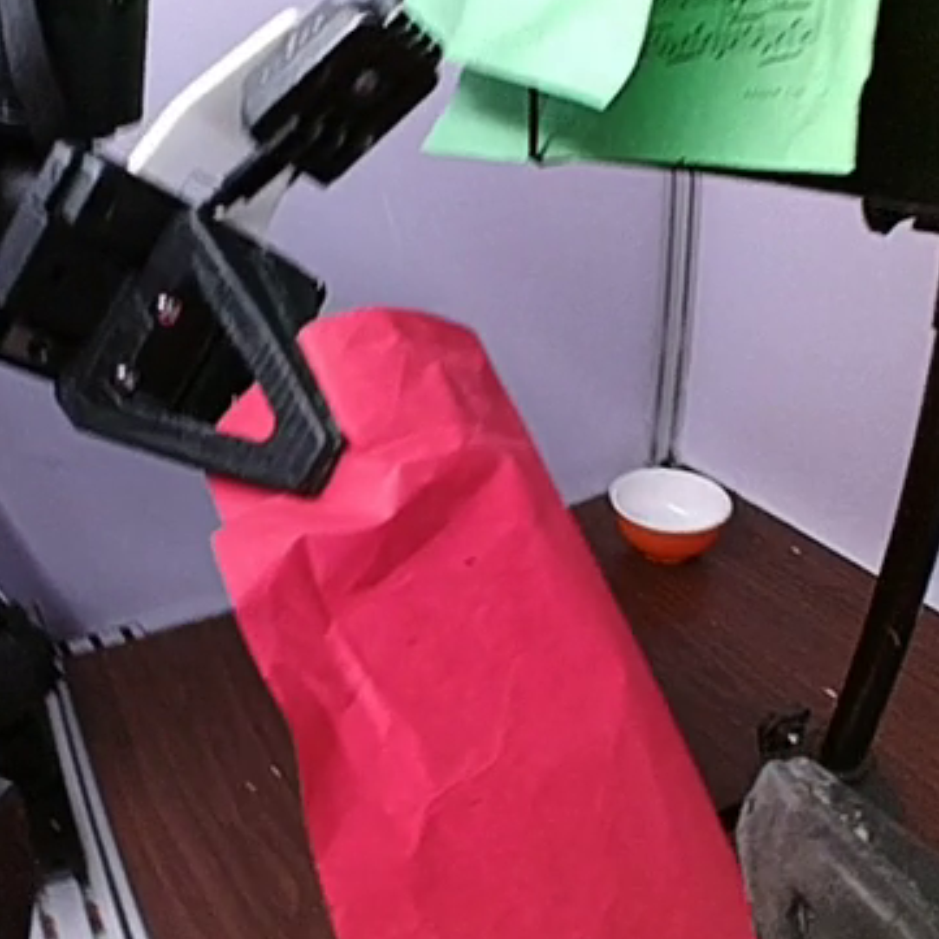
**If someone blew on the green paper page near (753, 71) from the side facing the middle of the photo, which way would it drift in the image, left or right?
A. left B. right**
B

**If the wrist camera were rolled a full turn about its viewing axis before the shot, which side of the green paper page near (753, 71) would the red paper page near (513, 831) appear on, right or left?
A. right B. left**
B

